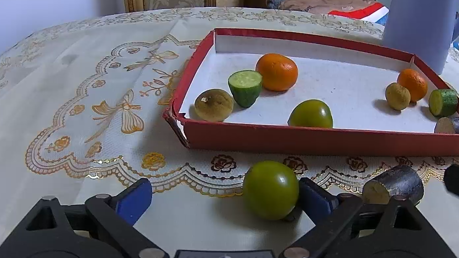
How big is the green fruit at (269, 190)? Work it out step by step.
Physical size: about 3.1 cm
Endpoints: (261, 217), (279, 162)
Apparent size = sqrt((279 - 261)^2 + (217 - 162)^2) = 58 px
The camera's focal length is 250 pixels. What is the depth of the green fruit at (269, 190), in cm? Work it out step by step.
Depth = focal length * physical size / apparent size = 250 * 3.1 / 58 = 13.4 cm
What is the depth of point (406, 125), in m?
0.209
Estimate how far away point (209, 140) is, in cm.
17.4
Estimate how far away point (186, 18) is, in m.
0.473
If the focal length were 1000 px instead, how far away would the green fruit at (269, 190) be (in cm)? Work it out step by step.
Depth = focal length * physical size / apparent size = 1000 * 3.1 / 58 = 53.4 cm
